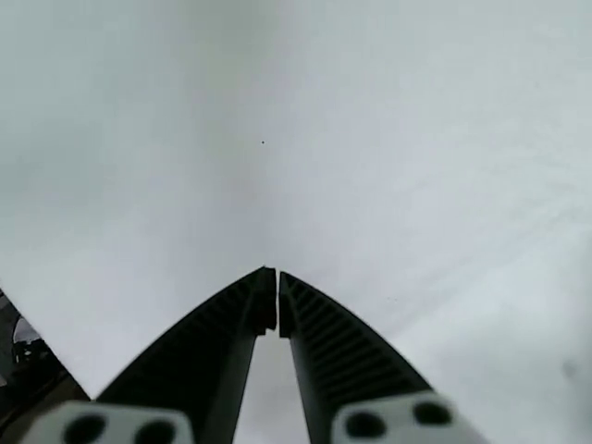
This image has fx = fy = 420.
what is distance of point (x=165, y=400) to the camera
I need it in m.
Approx. 0.082 meters.
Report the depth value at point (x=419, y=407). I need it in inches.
Approx. 3.1 inches.
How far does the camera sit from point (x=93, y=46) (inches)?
Approx. 8.5 inches.
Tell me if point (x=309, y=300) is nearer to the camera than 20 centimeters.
Yes.
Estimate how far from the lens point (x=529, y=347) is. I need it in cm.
Approx. 23.3 centimeters.
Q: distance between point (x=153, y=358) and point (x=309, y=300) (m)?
Approx. 0.045 meters.
